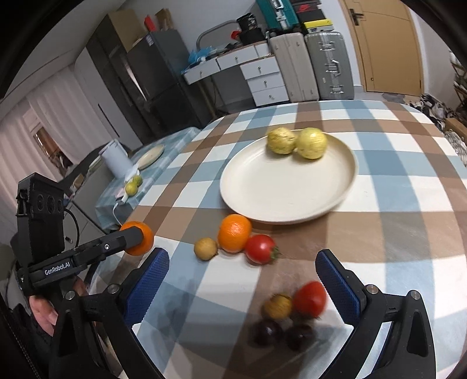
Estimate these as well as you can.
The red tomato at pixel (x=260, y=248) is approximately 3.0 cm in width.
In the depth comparison of the cream plate at pixel (x=280, y=189) and the red tomato at pixel (x=260, y=248), the closer one is the red tomato.
In this image, the depth of the small tan fruit at pixel (x=206, y=248) is roughly 19.5 cm.
